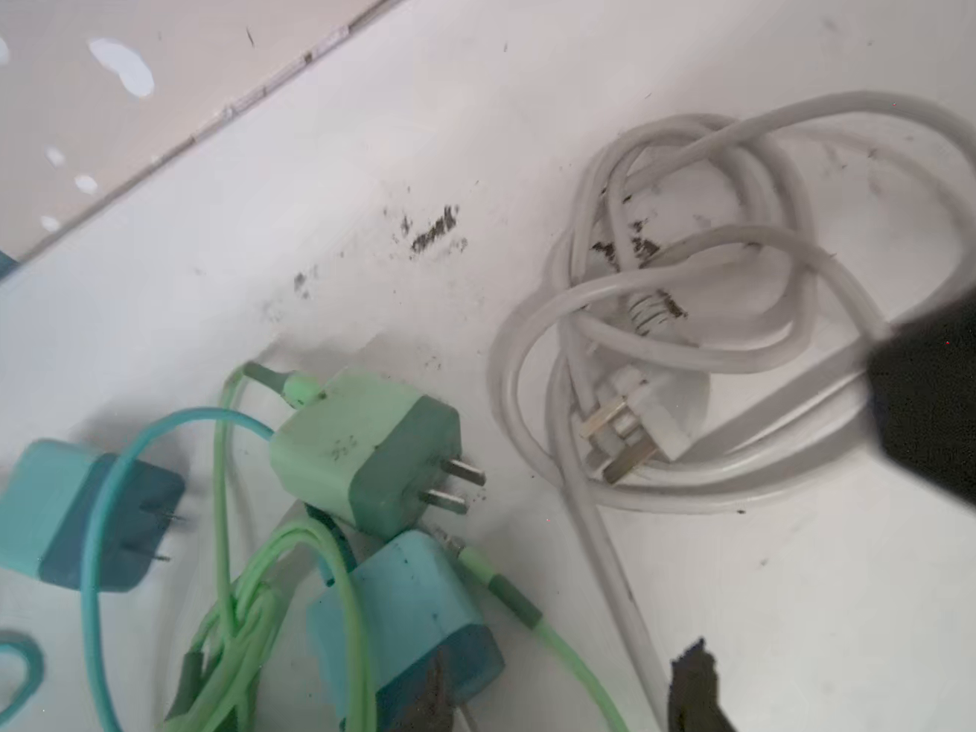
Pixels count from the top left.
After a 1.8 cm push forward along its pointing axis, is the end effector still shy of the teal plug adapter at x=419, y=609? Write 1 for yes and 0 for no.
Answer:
1
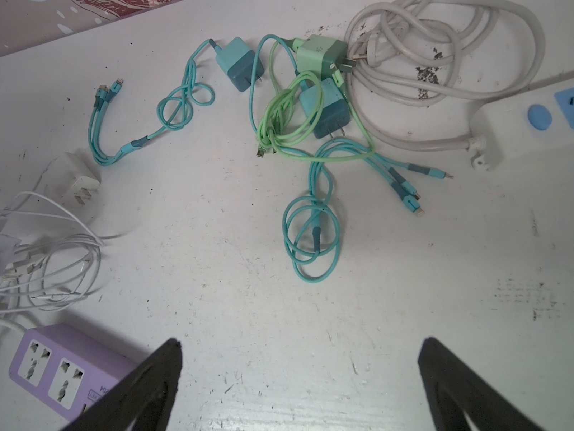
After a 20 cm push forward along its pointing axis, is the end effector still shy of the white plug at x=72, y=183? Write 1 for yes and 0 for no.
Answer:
1
